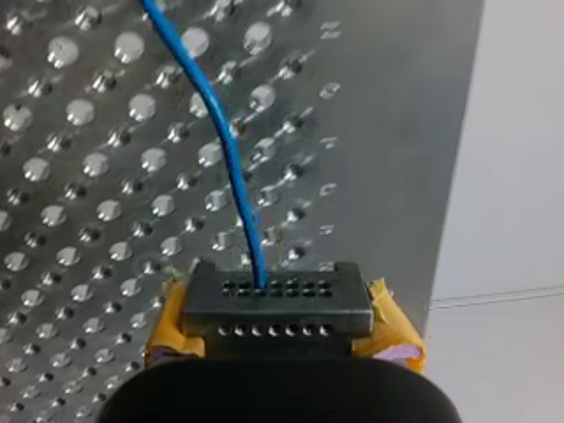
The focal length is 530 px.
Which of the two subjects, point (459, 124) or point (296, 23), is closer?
point (296, 23)

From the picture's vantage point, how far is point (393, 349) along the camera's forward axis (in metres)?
0.117

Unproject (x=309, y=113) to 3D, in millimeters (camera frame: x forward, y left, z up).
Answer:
(184, -9, 34)

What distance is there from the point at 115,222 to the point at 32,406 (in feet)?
0.399

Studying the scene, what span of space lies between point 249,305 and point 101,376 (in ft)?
0.529

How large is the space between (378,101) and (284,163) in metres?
0.039

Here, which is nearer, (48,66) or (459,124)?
(48,66)

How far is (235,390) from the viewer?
8.0cm

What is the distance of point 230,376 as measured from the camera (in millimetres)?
83

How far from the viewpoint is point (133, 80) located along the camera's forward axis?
0.170 metres

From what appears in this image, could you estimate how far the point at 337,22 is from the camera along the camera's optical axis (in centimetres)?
16.8

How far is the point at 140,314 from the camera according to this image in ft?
0.751

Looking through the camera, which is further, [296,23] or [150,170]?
[150,170]

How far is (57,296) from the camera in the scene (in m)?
0.217

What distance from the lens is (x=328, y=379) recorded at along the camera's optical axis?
3.27 inches

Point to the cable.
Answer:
[231,150]

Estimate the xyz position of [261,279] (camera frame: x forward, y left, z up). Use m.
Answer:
(0.128, 0.005, -0.016)

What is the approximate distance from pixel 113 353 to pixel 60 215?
0.078 metres
